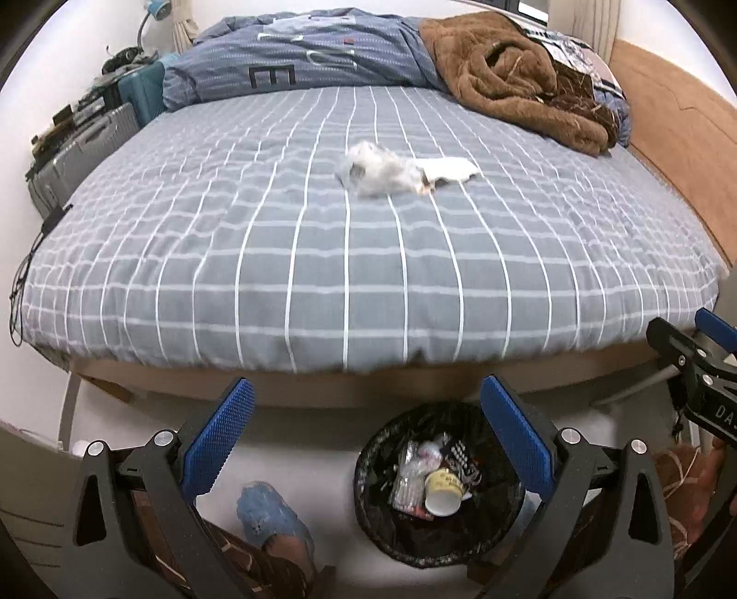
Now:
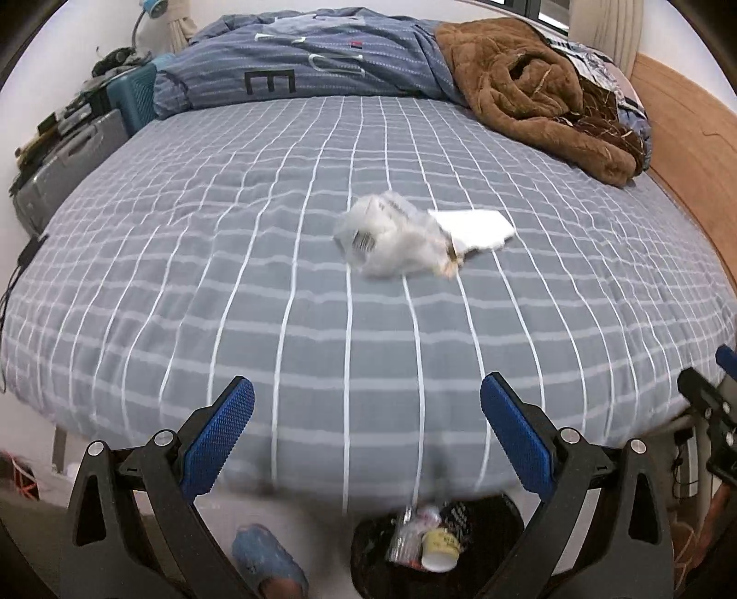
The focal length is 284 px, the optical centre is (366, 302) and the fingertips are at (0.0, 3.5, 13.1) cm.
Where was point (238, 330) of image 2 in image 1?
[264, 226]
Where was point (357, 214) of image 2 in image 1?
[352, 154]
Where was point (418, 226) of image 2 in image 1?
[397, 159]
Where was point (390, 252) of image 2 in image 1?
[376, 175]
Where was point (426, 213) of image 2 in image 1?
[406, 159]
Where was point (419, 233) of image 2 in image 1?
[398, 164]
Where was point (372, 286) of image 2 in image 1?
[364, 201]
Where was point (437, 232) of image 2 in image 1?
[413, 168]
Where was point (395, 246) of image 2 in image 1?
[380, 171]
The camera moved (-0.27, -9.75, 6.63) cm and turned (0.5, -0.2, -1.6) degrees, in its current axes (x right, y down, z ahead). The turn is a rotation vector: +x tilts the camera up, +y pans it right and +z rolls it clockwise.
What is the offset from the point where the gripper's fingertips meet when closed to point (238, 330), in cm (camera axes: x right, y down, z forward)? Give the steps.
In image 1: (264, 226)
Lens distortion: too large to triangulate
Depth ≈ 19.8 cm
Right of the camera ≈ -9.6 cm
Down from the camera ≈ 2.1 cm
Offset = (right, down, depth) − fingertips = (-9.6, 2.1, 19.8) − (0.0, 3.5, 13.1) = (-9.6, -1.4, 6.7) cm
Would the fingertips close on that exact spot? no
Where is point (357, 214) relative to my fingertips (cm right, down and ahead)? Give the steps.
In image 1: (352, 154)
Lens distortion: too large to triangulate
Depth ≈ 24.3 cm
Right of the camera ≈ -0.8 cm
Down from the camera ≈ -7.8 cm
Offset = (right, down, depth) − fingertips = (-0.8, -7.8, 24.3) − (0.0, 3.5, 13.1) = (-0.8, -11.3, 11.2) cm
Would the fingertips close on that exact spot? no
